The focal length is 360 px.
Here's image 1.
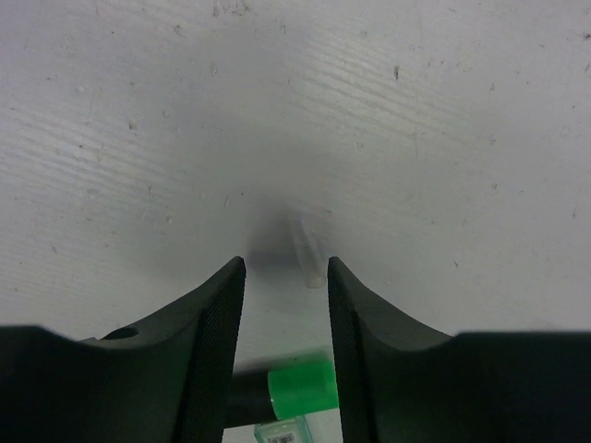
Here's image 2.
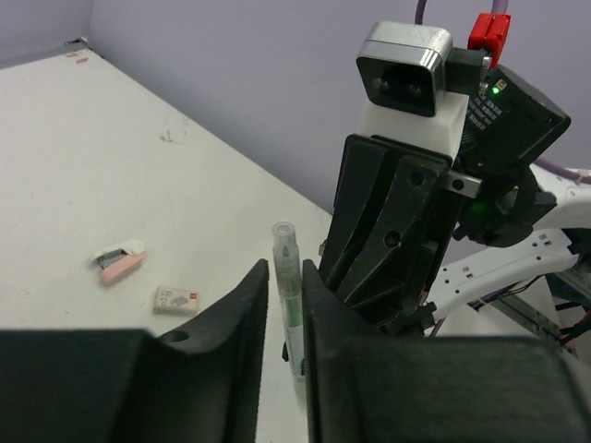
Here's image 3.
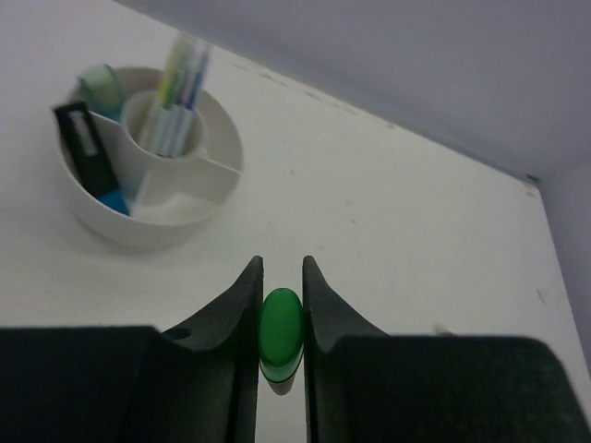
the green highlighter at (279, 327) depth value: 4.3in
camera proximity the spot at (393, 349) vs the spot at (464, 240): the spot at (393, 349)
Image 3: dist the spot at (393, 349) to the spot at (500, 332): 25.2in
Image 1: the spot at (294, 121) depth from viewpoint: 5.4in
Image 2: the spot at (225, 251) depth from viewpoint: 22.8in
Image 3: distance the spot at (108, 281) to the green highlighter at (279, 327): 11.0in
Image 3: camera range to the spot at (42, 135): 13.6in
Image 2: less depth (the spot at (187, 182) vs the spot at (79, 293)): the spot at (79, 293)
